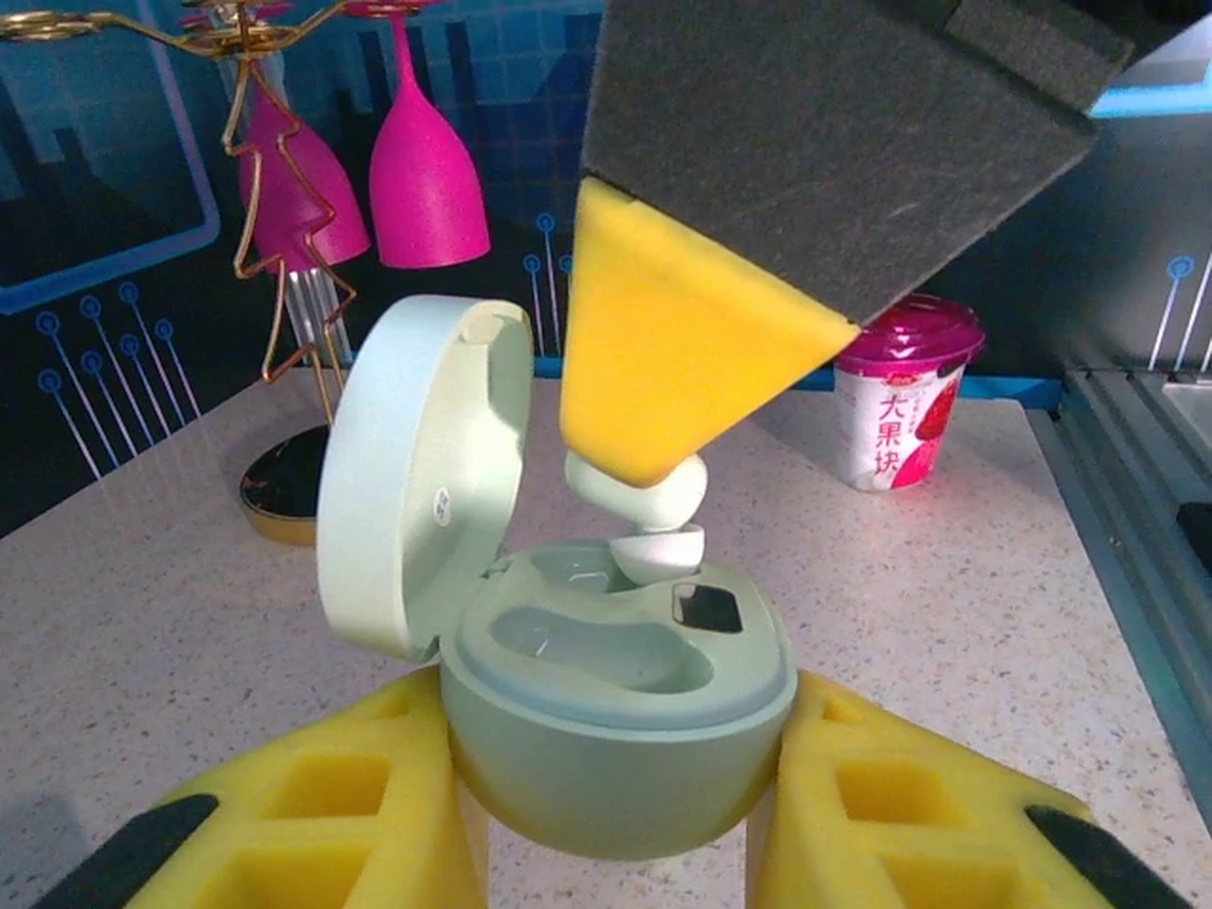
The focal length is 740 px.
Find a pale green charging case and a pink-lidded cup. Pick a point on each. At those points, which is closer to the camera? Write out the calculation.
Pale green charging case: at (616, 709), depth ~ 6.5 cm
Pink-lidded cup: at (898, 377), depth ~ 42.8 cm
Comparison: 6.5 < 42.8
Closer to the camera: pale green charging case
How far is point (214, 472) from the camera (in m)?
0.582
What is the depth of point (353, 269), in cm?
78.0
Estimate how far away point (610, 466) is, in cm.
10.2
